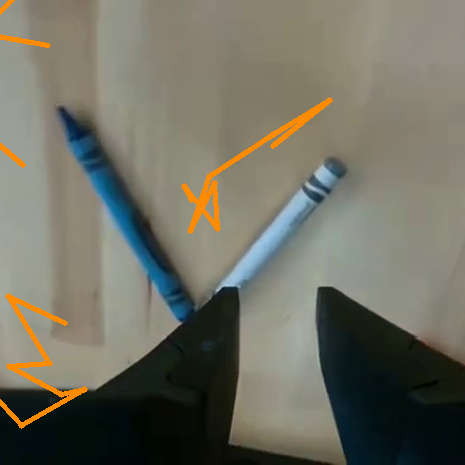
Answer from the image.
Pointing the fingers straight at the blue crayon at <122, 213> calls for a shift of 5.5 cm left and 1.1 cm up.
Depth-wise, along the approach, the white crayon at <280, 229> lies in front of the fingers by 4.6 cm.
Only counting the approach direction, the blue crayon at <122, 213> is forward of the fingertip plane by 5.1 cm.
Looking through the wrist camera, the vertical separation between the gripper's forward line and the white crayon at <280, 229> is 0.6 cm up.
